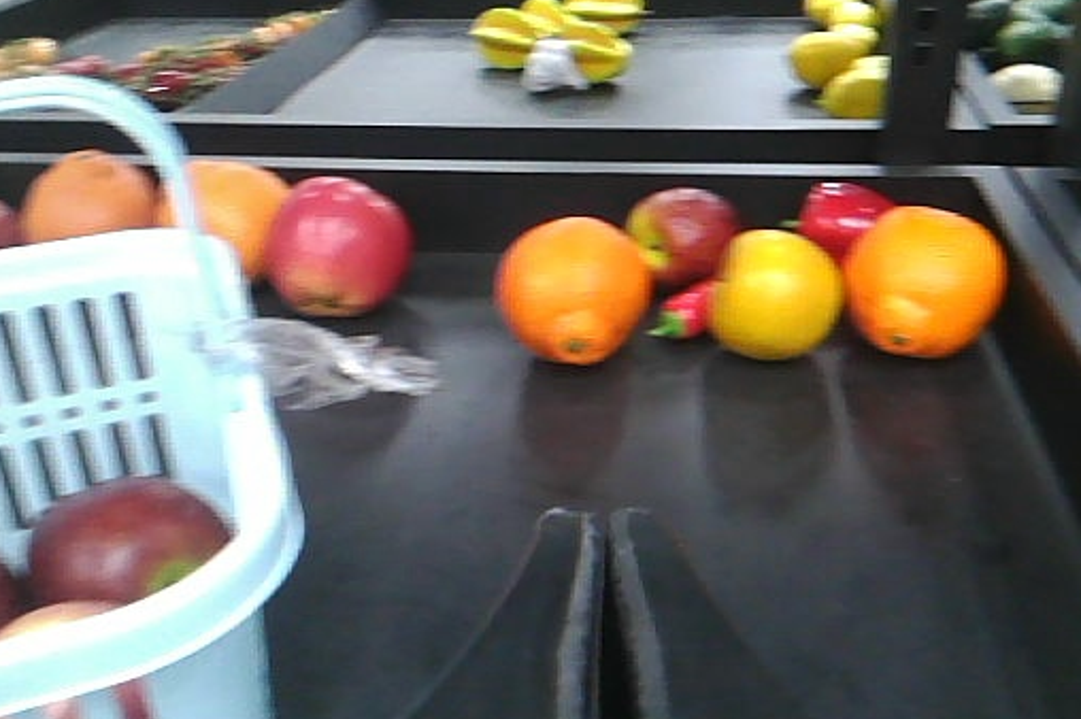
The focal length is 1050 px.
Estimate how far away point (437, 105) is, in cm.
119.7
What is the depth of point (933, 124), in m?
0.795
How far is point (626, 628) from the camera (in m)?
0.092
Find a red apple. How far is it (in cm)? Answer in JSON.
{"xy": [337, 254], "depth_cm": 70.3}
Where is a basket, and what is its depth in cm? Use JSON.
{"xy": [86, 360], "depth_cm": 49.3}
